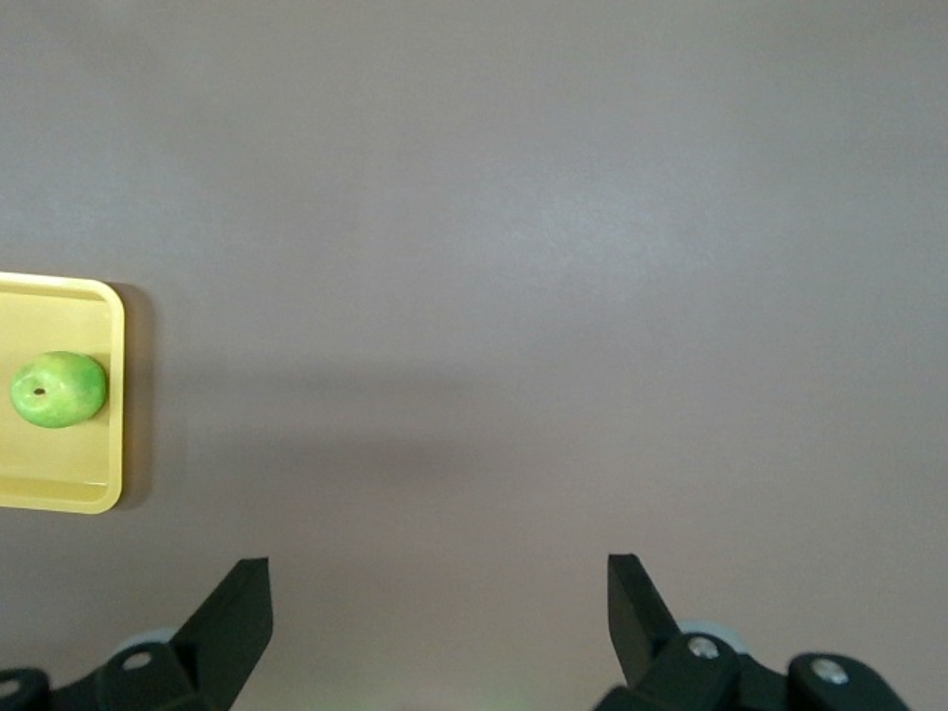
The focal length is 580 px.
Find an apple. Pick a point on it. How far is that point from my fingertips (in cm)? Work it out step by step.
Where the fingertips would meet: pixel (439, 566), depth ≈ 16.4 cm
Apple: pixel (57, 388), depth ≈ 58.2 cm
Forward = object depth - fingertip depth = 58.2 - 16.4 = 41.8 cm
Right of the fingertips ≈ -42.0 cm
Down from the fingertips ≈ -2.8 cm
Straight-line distance = √(forward² + right² + down²) = √(41.8² + (-42.0)² + (-2.8)²) = 59.3 cm
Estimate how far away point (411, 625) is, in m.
0.678
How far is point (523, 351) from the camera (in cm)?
63.5
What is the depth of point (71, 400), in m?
0.588
